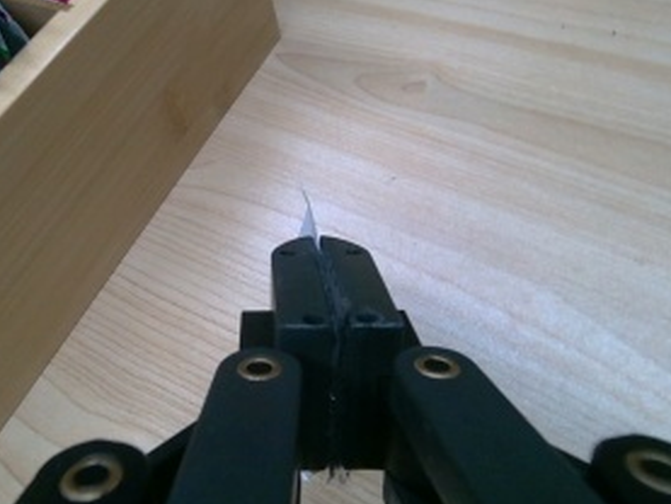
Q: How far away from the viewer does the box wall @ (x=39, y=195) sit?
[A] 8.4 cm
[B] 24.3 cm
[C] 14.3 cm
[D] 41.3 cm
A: [C]
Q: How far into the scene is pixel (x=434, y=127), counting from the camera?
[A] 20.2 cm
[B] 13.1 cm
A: [A]
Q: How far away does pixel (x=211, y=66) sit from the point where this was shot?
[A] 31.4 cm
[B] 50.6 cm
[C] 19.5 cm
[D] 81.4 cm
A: [C]
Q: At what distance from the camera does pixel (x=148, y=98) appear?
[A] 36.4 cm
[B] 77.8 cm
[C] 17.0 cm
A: [C]
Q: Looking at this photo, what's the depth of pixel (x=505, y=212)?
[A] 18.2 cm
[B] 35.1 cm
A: [A]
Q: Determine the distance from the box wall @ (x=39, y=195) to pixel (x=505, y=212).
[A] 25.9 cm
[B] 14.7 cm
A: [B]
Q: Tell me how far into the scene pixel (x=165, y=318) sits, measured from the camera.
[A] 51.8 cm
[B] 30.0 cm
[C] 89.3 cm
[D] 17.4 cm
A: [D]
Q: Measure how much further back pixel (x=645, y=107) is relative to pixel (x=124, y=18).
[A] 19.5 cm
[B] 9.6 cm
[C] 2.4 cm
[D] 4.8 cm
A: [D]
